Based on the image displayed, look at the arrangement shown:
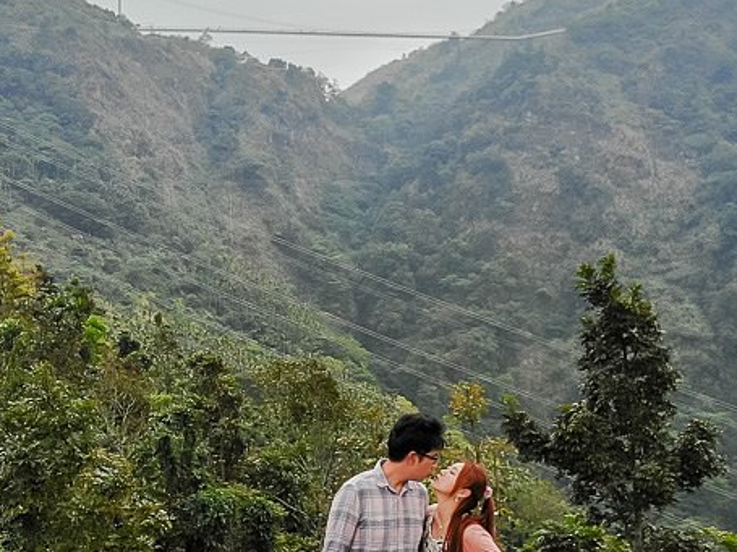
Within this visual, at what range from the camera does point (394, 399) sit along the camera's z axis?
19.8m

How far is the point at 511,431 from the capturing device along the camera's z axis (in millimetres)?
9722

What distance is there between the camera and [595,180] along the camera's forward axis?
43.6 m

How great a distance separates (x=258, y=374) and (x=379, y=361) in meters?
20.2

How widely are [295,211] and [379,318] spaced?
10.1 meters

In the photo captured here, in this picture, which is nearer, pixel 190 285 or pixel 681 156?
pixel 190 285

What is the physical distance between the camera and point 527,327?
34753mm

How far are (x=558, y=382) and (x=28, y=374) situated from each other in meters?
21.9

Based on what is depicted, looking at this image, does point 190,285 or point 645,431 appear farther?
point 190,285

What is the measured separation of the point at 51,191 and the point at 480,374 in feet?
59.0

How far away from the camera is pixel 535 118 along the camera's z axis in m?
49.3

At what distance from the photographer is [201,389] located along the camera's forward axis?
12.1 meters

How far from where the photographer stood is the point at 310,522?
10.7 m

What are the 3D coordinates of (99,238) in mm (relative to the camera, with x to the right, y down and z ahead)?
(-9685, -1313, 36728)

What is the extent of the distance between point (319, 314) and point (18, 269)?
17.4 m

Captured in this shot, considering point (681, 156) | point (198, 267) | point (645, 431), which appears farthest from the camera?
point (681, 156)

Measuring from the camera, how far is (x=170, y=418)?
10.2 meters

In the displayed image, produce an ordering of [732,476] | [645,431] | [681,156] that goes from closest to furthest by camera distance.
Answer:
1. [645,431]
2. [732,476]
3. [681,156]

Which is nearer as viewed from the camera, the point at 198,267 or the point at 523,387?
the point at 523,387

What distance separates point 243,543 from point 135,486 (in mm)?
1702

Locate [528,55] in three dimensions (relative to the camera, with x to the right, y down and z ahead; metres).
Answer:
(8.81, -12.02, 56.44)

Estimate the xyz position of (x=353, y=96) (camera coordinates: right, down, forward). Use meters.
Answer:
(-0.90, -11.17, 64.18)

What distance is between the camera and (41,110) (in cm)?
4453
